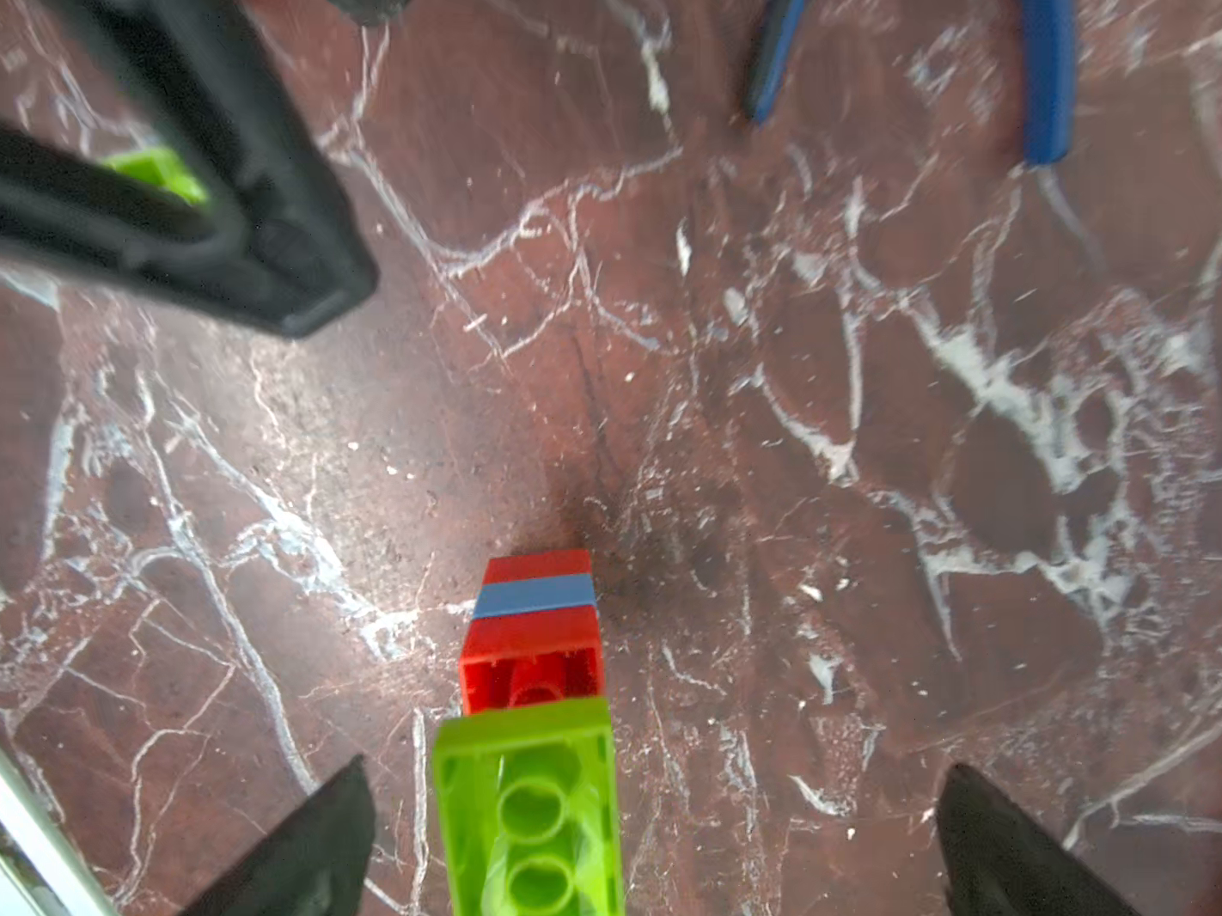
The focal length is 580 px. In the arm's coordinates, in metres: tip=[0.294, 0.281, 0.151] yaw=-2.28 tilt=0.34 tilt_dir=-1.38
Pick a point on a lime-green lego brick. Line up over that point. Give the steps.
Lime-green lego brick: at (520, 764)
Spot straight below the gripper: (581, 525)
Error right in the picture: about -0.022 m
Error up in the picture: about -0.004 m
Picture right, in the arm's axes = (cos(yaw), sin(yaw)) = (cos(-2.28), sin(-2.28)) = (-0.651, -0.759)
Picture up, in the arm's axes = (-sin(yaw), cos(yaw)) = (0.759, -0.651)
Move = error right * picture right + error up * picture up = -0.022 * (-0.651, -0.759) + (-0.004) * (0.759, -0.651) = (0.011, 0.019) m
Goal = tip + move = (0.294, 0.281) + (0.011, 0.019) = (0.305, 0.300) m
Distance to move = sqrt(0.011^2 + 0.019^2) = 0.022 m
Lined up already (within 0.02 m)? 0.022 >= 0.02, so no
